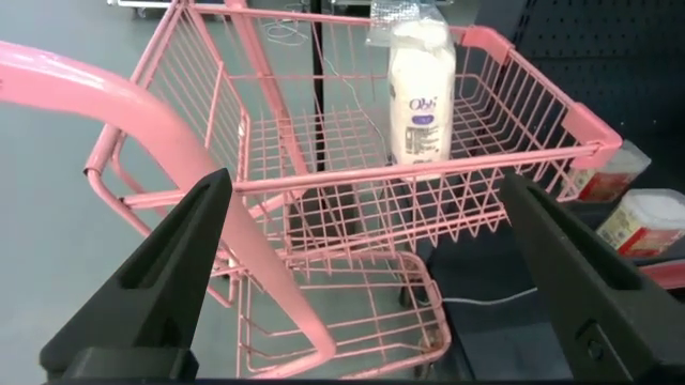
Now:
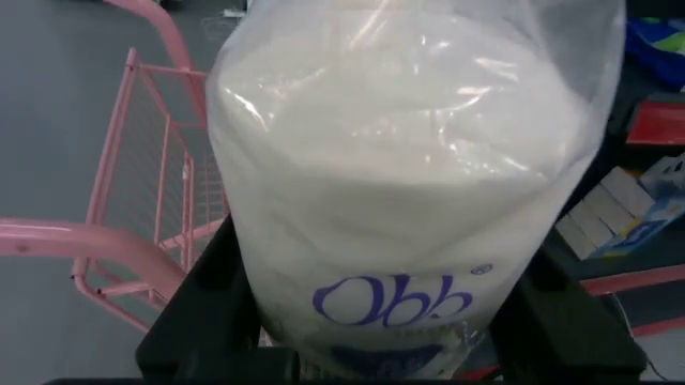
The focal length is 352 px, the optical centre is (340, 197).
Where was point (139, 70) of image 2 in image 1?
[191, 10]
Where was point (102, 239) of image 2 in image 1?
[102, 80]
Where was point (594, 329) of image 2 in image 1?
on the gripper
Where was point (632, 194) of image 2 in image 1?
out of view
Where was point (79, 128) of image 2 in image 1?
hidden
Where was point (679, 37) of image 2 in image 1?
out of view
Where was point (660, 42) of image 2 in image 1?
out of view
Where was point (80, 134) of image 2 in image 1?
hidden
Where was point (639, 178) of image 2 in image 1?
out of view
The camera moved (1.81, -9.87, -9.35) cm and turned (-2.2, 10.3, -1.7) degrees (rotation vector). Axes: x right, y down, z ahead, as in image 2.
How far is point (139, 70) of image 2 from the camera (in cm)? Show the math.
In image 1: (191, 10)
Lens distortion: small
Without the rotation = (191, 10) rotated by (2.2, -10.3, 1.7) degrees = (111, -34)
Disparity in y = -34 - 70 = -104 px
Pixels from centre = -34 - 197 = -231 px
Depth = (focal length * move down - pixels from centre * move ahead) / disparity = (352 * (-9.87) - (-231) * (-9.35)) / (-104) = (-3474.24 - 2159.85) / (-104) = -5634.09 / (-104) = 54.2 cm
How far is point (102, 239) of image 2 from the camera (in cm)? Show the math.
In image 1: (102, 80)
Lens distortion: small
Without the rotation = (102, 80) rotated by (2.2, -10.3, 1.7) degrees = (-5, 35)
Disparity in y = 35 - 239 = -204 px
Pixels from centre = 35 - 197 = -162 px
Depth = (focal length * move down - pixels from centre * move ahead) / disparity = (352 * (-9.87) - (-162) * (-9.35)) / (-204) = (-3474.24 - 1514.7) / (-204) = -4988.94 / (-204) = 24.5 cm
